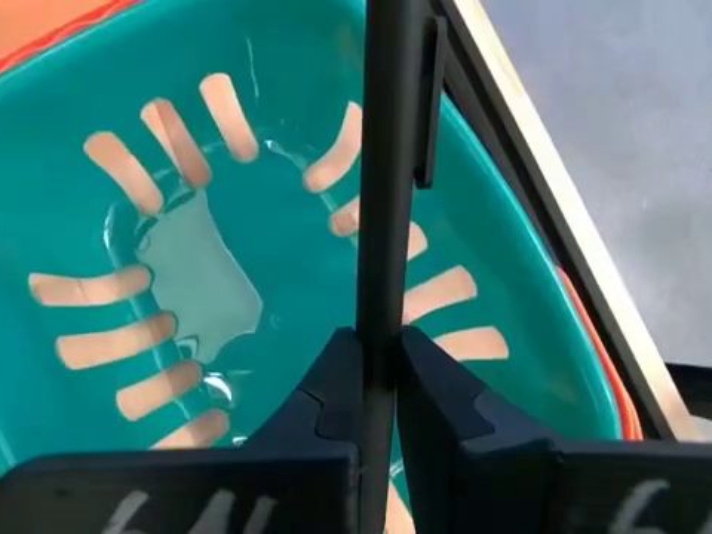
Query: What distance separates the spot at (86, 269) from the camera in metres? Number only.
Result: 0.209
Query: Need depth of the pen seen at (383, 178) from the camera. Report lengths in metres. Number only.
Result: 0.087
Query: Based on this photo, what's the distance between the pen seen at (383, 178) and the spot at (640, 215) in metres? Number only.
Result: 1.331
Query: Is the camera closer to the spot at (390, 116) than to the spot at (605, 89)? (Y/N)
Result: Y
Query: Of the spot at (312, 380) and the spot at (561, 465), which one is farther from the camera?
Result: spot at (312, 380)
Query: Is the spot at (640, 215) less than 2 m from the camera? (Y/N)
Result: Y
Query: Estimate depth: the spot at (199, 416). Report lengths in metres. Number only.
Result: 0.226
